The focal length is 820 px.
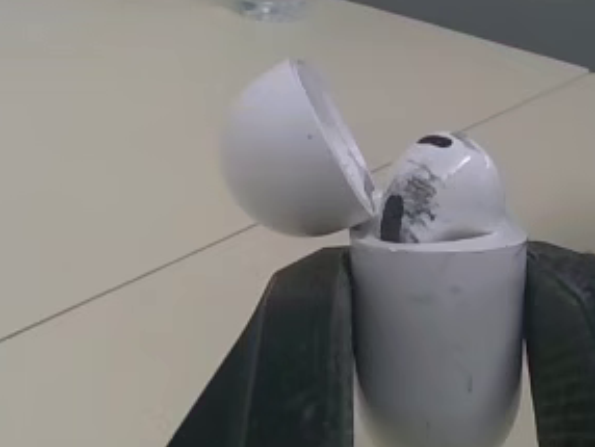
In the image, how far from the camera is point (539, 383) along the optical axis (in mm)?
82

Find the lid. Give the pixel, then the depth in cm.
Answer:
(296,148), 8.9 cm

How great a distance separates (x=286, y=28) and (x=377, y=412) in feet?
1.985

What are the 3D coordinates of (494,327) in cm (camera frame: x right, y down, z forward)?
(2.1, 1.1, 8.6)

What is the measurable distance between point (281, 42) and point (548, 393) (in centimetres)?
56.7

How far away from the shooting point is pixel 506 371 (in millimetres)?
88

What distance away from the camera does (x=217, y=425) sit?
0.222ft

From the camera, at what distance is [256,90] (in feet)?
0.300

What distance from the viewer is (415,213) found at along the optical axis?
88 mm

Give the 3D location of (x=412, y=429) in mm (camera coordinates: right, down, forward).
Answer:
(13, 23, 89)

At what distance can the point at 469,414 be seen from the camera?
0.088 metres

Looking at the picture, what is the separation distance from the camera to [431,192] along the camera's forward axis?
87mm

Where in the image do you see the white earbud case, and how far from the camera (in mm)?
(431,352), 86 mm

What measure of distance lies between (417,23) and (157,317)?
21.10 inches

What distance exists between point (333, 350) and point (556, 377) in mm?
22

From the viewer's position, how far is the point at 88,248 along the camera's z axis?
309mm
